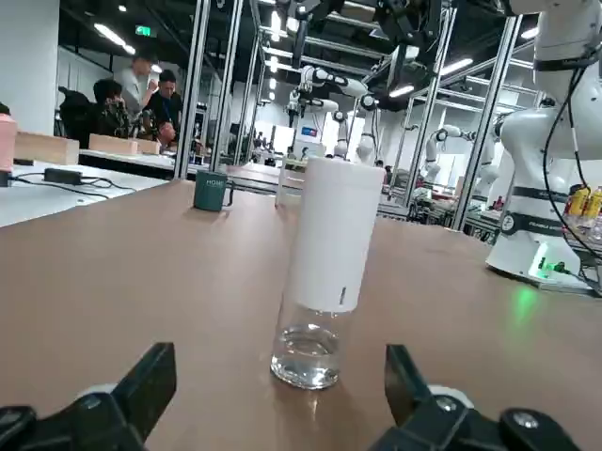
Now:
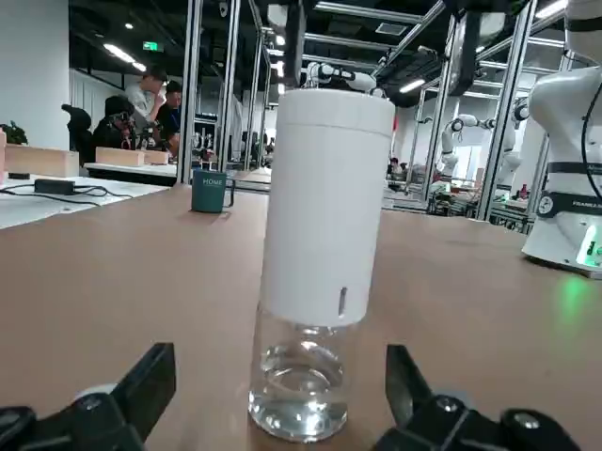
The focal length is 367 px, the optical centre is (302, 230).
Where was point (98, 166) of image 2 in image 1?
[91, 153]
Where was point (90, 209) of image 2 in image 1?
[101, 201]
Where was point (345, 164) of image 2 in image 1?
[350, 209]
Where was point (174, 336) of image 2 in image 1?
[205, 317]
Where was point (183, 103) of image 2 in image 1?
[185, 101]
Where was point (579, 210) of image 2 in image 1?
[534, 230]
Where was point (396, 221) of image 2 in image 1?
[380, 226]
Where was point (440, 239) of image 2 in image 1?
[416, 246]
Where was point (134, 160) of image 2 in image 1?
[127, 149]
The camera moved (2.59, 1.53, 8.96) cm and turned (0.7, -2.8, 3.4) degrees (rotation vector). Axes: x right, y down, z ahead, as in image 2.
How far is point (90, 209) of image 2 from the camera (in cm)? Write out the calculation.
Same point in image 1: (101, 201)
Lens distortion: small
Without the rotation = (101, 201) rotated by (-0.7, 2.8, -3.4) degrees = (123, 217)
Parallax in x = 123 − 90 = 33 px
Pixels from centre = 123 − 302 = -179 px
Depth = (focal length × move right − pixels from centre × move ahead) ÷ parallax = (367 × 2.59 − (-179) × 8.96) ÷ 33 = (950.53 − (-1603.84)) ÷ 33 = 2554.37 ÷ 33 = 77.4 cm
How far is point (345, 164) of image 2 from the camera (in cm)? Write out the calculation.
Same point in image 1: (350, 209)
Lens distortion: small
Without the rotation = (350, 209) rotated by (-0.7, 2.8, -3.4) degrees = (367, 210)
Parallax in y = 210 − 164 = 46 px
Pixels from centre = 210 − 230 = -20 px
Depth = (focal length × move down − pixels from centre × move ahead) ÷ parallax = (367 × 1.53 − (-20) × 8.96) ÷ 46 = (561.51 − (-179.2)) ÷ 46 = 740.71 ÷ 46 = 16.1 cm
